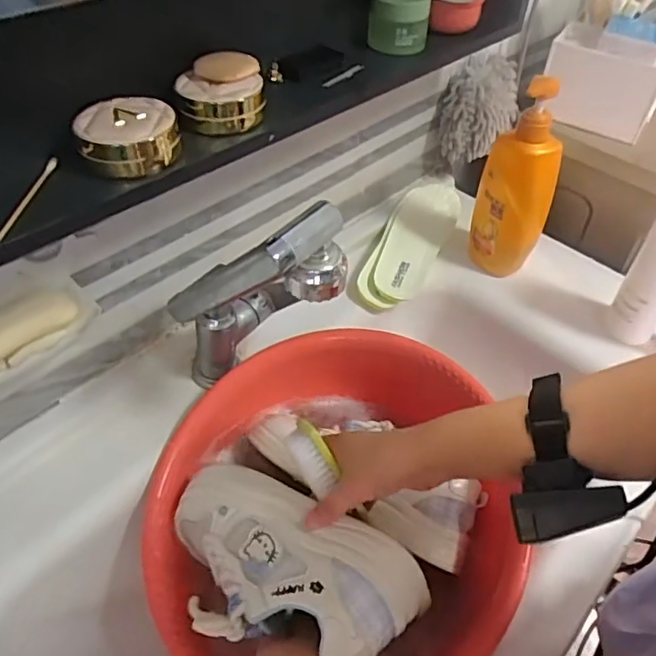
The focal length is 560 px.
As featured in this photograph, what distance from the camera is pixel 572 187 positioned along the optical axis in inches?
32.90

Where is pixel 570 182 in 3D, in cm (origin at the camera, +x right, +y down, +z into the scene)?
(36.8, -22.1, 83.2)

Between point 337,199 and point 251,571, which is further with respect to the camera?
point 337,199

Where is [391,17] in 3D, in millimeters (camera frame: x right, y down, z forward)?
(64, -314, 555)

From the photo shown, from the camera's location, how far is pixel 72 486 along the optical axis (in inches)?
22.68

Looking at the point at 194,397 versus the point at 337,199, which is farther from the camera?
the point at 337,199

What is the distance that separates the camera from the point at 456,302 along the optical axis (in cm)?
76.0

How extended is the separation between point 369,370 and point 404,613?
10.71 inches

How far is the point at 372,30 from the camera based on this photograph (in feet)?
1.872

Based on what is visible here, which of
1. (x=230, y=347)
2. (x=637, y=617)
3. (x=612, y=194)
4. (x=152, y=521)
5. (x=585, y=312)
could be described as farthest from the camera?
(x=612, y=194)

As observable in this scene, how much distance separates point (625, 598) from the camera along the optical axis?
434mm

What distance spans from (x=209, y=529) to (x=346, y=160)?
47.4 centimetres

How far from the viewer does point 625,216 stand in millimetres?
826

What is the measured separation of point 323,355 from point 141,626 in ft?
1.068

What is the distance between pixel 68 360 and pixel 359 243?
40.9 cm

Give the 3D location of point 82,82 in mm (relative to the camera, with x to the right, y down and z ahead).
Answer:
(-195, -195, 447)

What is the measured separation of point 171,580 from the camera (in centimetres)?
53.1

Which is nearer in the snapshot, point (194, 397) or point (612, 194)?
point (194, 397)

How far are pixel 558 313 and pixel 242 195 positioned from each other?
436 millimetres

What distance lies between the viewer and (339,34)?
570 millimetres

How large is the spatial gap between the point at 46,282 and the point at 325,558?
0.335 metres

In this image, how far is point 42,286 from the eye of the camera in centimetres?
50.1

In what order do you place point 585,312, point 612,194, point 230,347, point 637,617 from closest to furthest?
point 637,617
point 230,347
point 585,312
point 612,194
